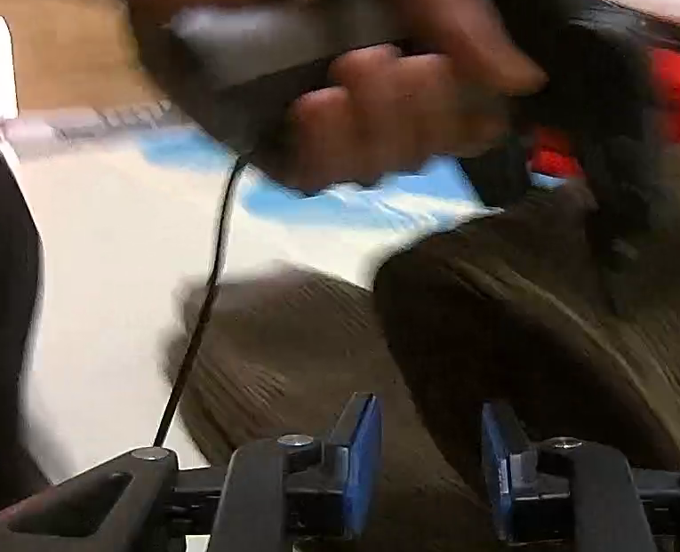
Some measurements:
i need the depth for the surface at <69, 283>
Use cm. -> I'd estimate 64.3 centimetres.
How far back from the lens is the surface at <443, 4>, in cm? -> Close to 17.7 centimetres.
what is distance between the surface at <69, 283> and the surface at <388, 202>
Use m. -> Just about 0.486 metres.
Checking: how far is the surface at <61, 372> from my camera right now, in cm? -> Depth: 49.1 centimetres.
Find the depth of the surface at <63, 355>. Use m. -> Close to 0.515 metres.
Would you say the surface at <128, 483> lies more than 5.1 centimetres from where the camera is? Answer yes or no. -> Yes.
